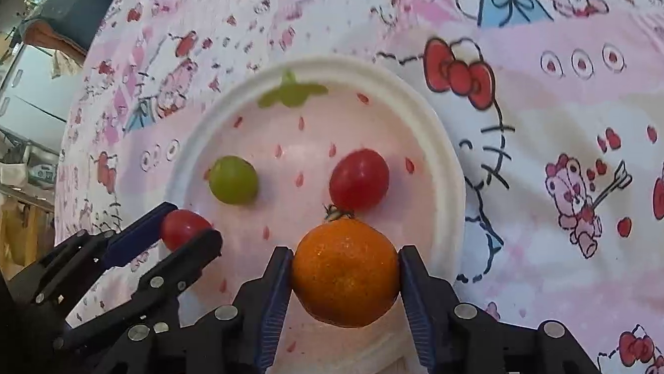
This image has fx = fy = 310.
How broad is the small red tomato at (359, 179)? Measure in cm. 3.5 cm
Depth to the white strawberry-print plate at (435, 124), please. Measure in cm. 14.1 cm
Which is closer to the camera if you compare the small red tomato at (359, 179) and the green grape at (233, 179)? the small red tomato
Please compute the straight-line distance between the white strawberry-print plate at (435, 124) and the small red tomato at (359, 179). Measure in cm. 4.6 cm
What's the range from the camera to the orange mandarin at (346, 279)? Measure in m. 0.100 m
